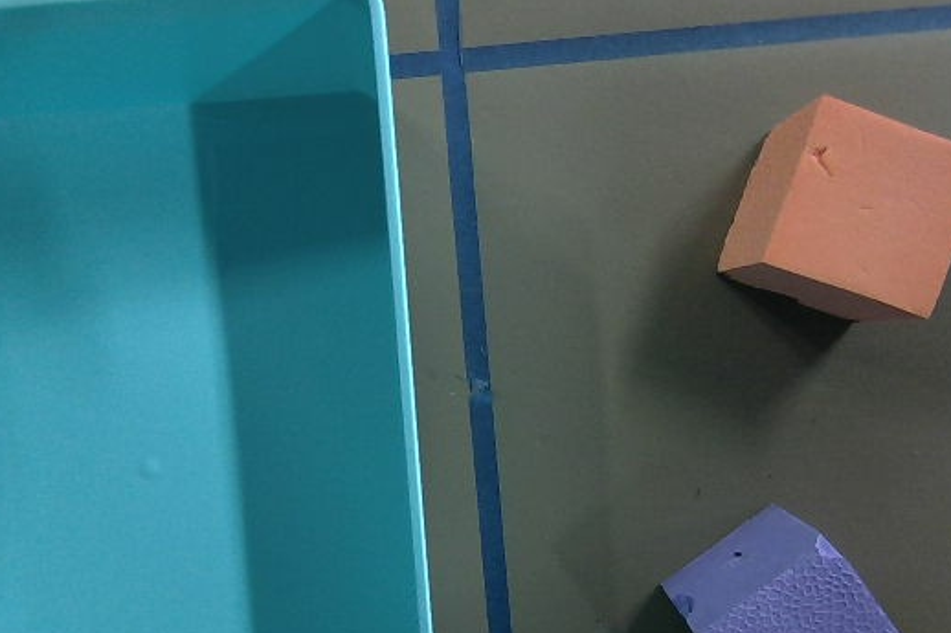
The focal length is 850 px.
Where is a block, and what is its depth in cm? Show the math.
Location: (854, 211)
Edges: (817, 309), (888, 118)
Span in pixels = sqrt((888 - 817)^2 + (309 - 118)^2) = 204 px
Actual span ≈ 7.5 cm
Distance from the camera = focal length * actual span / span in pixels = 850 * 7.5 / 204 = 31.2 cm
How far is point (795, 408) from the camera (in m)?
0.360
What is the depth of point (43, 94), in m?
0.330
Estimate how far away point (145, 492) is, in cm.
36.6
